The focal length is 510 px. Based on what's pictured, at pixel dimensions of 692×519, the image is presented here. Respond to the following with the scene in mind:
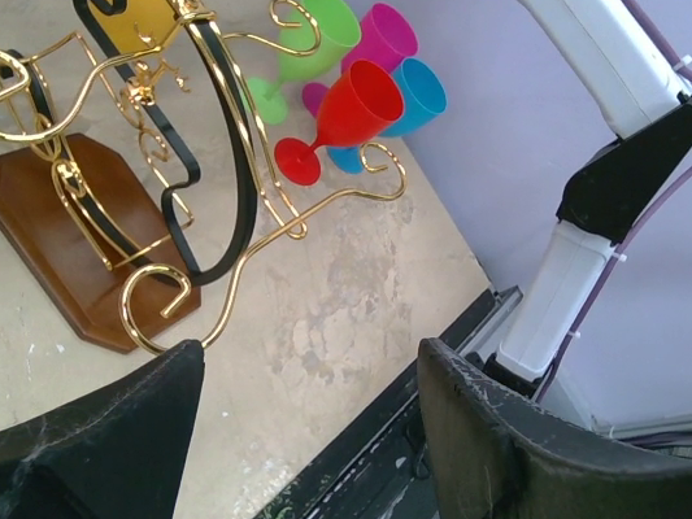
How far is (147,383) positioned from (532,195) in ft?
2.632

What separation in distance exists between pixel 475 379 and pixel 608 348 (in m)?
0.844

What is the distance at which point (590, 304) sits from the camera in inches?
20.67

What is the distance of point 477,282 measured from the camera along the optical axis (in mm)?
851

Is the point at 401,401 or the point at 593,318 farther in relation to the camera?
the point at 593,318

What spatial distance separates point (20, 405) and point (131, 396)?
38.9 cm

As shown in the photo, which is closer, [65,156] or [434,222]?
[65,156]

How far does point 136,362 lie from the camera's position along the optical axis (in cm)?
46.9

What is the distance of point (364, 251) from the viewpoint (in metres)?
0.713

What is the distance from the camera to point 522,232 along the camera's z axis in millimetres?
854

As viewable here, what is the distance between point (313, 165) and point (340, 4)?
20.6 centimetres

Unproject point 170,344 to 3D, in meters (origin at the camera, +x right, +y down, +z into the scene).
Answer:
(-0.174, 0.084, 0.495)

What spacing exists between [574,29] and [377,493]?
0.505 meters

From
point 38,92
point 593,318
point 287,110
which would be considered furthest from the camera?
point 593,318

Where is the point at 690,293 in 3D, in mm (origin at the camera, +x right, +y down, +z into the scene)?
(496, 50, 728)

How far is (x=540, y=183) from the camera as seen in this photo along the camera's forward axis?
0.803 metres

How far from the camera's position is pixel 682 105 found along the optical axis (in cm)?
38.5

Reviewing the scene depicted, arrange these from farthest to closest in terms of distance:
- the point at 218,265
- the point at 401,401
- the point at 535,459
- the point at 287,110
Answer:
the point at 287,110, the point at 401,401, the point at 218,265, the point at 535,459

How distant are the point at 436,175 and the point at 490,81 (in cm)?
18.7

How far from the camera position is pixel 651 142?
15.84 inches

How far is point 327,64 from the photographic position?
600mm

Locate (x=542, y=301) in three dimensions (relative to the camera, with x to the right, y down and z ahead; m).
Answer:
(0.202, 0.044, 0.522)

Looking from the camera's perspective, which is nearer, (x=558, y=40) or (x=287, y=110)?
(x=558, y=40)
